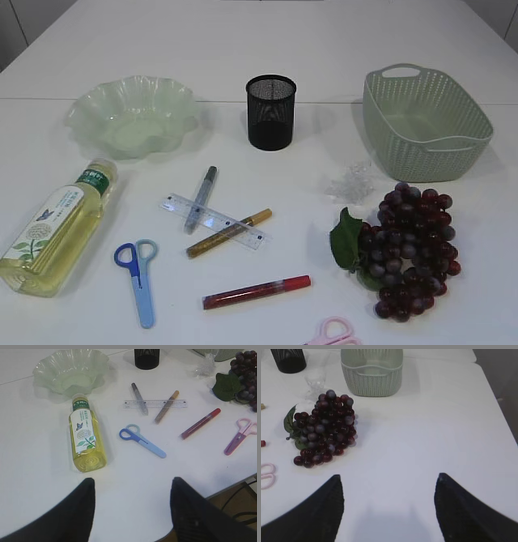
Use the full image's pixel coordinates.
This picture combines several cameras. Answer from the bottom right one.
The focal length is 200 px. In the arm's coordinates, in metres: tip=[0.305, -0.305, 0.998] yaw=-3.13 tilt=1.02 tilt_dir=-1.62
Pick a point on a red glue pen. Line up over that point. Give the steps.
Red glue pen: pixel (263, 443)
Going straight down, the gripper lands at: (373, 535)
Error right in the picture ~ -0.225 m
Error up in the picture ~ 0.173 m
Picture right, in the arm's axes = (cos(yaw), sin(yaw)) = (cos(-3.13), sin(-3.13)) = (-1.000, -0.012)
Picture up, in the arm's axes = (-sin(yaw), cos(yaw)) = (0.012, -1.000)
Move = error right * picture right + error up * picture up = -0.225 * (-1.000, -0.012) + 0.173 * (0.012, -1.000) = (0.227, -0.170) m
Target = tip + move = (0.305, -0.305) + (0.227, -0.170) = (0.532, -0.475) m
Length of the move = sqrt(0.227**2 + (-0.170)**2) = 0.284 m
Already lined up (within 0.02 m)? 0.284 >= 0.02, so no
